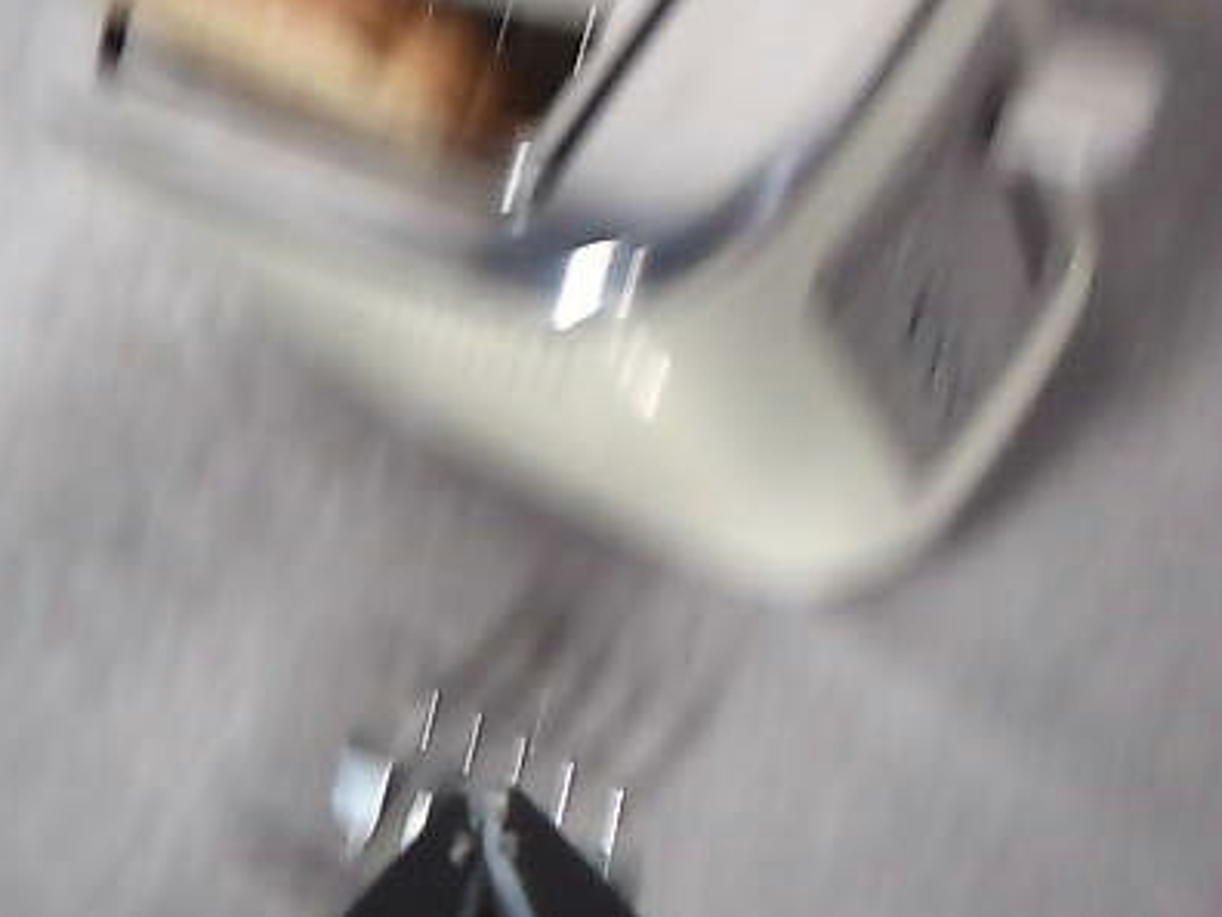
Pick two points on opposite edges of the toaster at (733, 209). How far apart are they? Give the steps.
True size ~ 23.6 cm
Edges: (174, 209), (1090, 209)
Size in the image = 1090 - 174 = 916 px
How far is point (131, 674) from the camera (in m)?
0.521
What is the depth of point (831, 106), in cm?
25.5
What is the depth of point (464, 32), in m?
0.305
